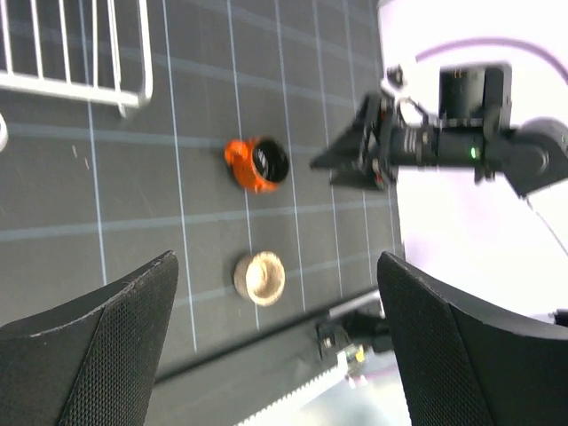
To center on the orange-brown mug, the arm must translate left.
Depth-wise, along the approach, the orange-brown mug lies in front of the fingers by 0.32m.
